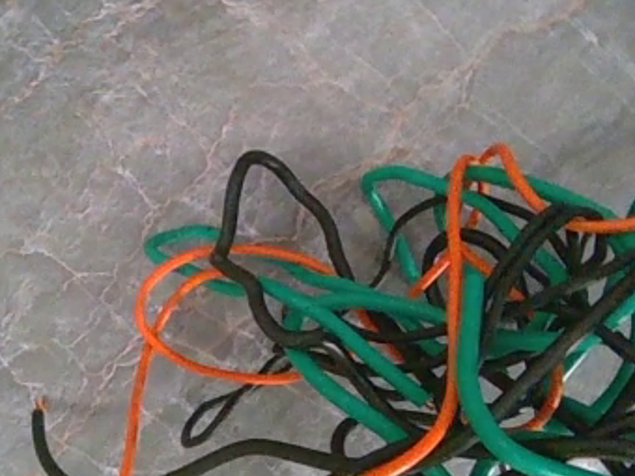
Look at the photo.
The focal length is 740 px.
Question: If I'm looking through this camera, how far away is point (275, 241)?
A. 24.6 cm
B. 16.0 cm
Answer: B

Question: What's the range from the camera to point (60, 452)?
A. 16.0 cm
B. 31.5 cm
C. 8.1 cm
Answer: A

Question: distance from camera to point (348, 131)?
A. 4.7 cm
B. 8.6 cm
C. 16.0 cm
Answer: C

Question: how far away is point (540, 38) from the camera in this shot
A. 16.1 cm
B. 32.1 cm
Answer: A

